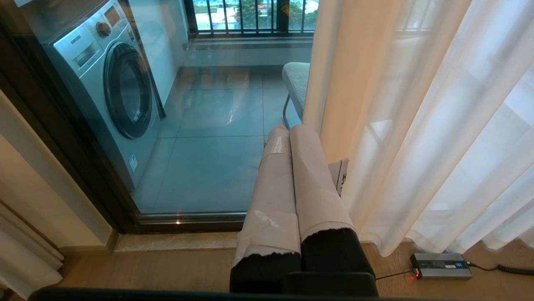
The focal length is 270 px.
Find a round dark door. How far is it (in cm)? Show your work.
Location: (109, 90)
Opposite edges: (105, 93), (150, 87)
Size in the image = sqrt((150 - 105)**2 + (93 - 87)**2) = 45 px
Real size ~ 13.9 cm
Distance = focal length * real size / size in the image = 270 * 13.9 / 45 = 83.4 cm
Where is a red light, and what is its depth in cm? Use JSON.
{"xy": [417, 276], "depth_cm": 118.2}
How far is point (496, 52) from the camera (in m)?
0.580
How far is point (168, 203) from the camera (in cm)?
122.9
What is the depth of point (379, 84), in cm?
60.2
